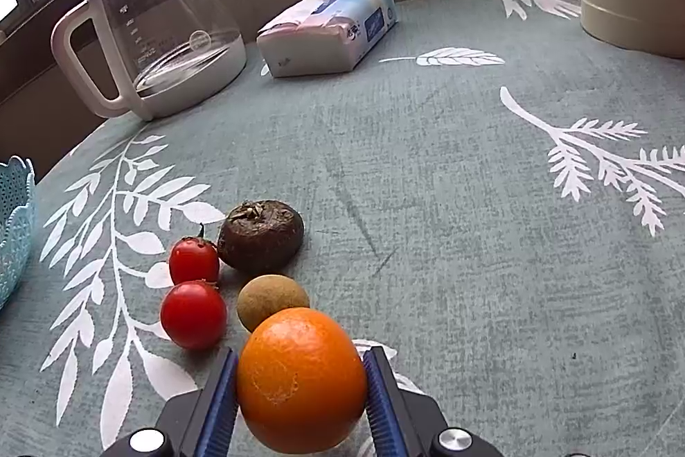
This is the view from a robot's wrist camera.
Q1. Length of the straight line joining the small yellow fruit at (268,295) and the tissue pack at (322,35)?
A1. 26.3 cm

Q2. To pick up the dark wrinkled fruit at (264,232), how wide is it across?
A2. 3.8 cm

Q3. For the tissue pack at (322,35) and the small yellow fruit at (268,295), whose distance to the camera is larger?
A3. the tissue pack

